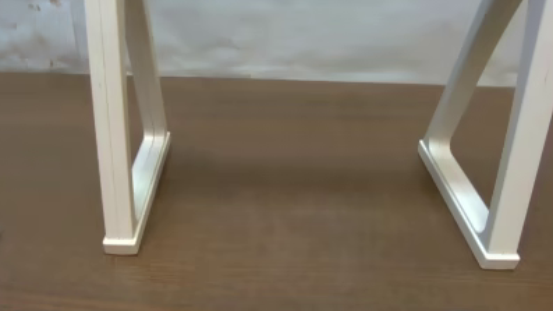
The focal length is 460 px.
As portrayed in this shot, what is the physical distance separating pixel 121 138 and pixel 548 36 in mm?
278

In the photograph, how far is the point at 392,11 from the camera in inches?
23.50

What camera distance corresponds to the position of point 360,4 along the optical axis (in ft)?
1.938

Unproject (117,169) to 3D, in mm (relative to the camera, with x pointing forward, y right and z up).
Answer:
(316, -113, -10)

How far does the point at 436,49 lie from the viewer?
62.1 centimetres

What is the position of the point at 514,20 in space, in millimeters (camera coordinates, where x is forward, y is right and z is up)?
(607, 297, 169)

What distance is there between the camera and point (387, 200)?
0.418 metres

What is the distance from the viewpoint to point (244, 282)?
32.5cm

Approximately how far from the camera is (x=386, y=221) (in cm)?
39.3

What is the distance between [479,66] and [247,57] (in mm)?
312

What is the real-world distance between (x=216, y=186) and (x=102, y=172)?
0.418 feet

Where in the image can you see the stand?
(128,92)

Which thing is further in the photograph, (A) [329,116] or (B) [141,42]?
(A) [329,116]

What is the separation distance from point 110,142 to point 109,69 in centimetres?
5.0

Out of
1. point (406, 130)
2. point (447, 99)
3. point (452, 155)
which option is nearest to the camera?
point (447, 99)

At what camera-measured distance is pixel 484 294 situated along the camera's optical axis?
33.1 centimetres

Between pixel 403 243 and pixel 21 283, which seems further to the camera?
pixel 403 243

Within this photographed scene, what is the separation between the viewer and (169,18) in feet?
1.939
